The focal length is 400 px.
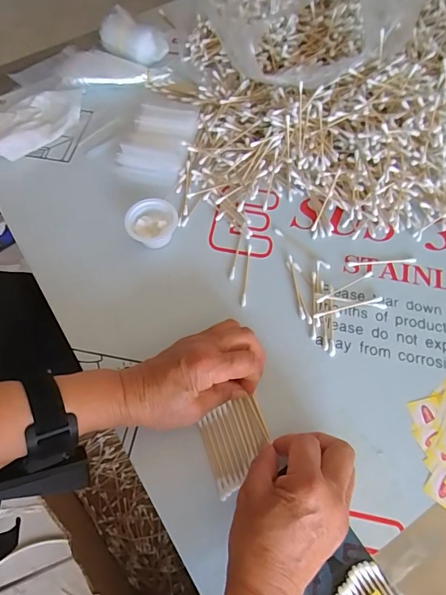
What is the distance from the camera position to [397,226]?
0.43 m

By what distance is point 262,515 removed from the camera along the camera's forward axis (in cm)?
27.2

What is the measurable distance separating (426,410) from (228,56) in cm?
48.5

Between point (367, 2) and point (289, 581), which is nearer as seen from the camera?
point (289, 581)

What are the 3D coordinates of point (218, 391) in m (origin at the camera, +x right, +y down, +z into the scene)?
(-0.003, 0.081, 0.346)

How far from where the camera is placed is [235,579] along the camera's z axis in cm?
25.6

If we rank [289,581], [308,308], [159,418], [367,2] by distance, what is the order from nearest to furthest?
1. [289,581]
2. [159,418]
3. [308,308]
4. [367,2]

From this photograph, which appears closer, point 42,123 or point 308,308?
point 308,308

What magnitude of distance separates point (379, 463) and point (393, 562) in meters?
0.07

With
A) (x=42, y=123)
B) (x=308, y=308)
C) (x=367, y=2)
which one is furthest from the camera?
(x=42, y=123)

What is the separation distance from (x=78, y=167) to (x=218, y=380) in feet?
1.08

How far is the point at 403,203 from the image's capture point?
43.7 cm

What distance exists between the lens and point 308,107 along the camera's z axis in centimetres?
44.4

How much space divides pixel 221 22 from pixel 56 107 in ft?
0.78

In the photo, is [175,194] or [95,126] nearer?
[175,194]

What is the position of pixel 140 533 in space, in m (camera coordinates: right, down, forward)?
(-0.142, 0.408, 0.698)

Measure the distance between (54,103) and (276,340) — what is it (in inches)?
16.33

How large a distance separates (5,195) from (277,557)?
1.530ft

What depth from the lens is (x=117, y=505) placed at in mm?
721

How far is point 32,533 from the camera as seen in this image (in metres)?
0.71

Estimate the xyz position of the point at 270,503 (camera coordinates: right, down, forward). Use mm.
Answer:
(32, 140, 274)

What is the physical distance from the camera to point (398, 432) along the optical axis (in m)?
0.36

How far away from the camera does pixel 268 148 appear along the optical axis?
463 mm
